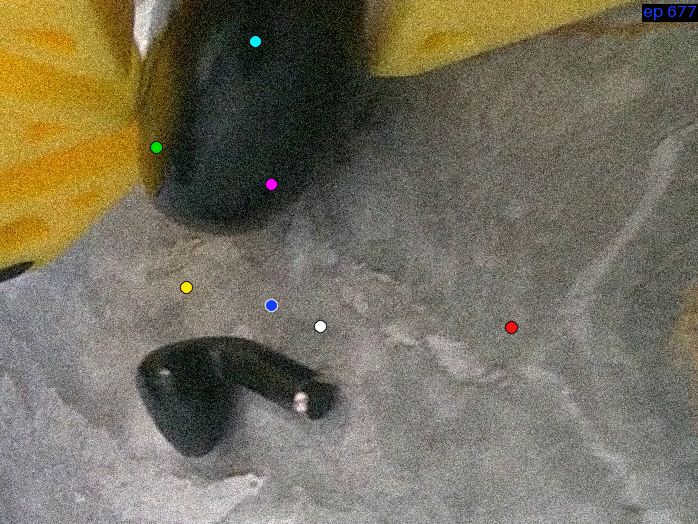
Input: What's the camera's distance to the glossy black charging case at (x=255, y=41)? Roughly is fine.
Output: approx. 8 cm
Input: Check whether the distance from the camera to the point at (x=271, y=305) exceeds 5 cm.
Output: yes
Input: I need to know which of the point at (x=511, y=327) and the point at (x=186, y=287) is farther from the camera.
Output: the point at (x=186, y=287)
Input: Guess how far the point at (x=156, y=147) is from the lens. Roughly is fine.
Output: approx. 10 cm
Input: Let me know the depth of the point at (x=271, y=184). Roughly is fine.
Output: approx. 9 cm
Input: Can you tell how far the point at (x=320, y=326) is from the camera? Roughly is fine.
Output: approx. 10 cm
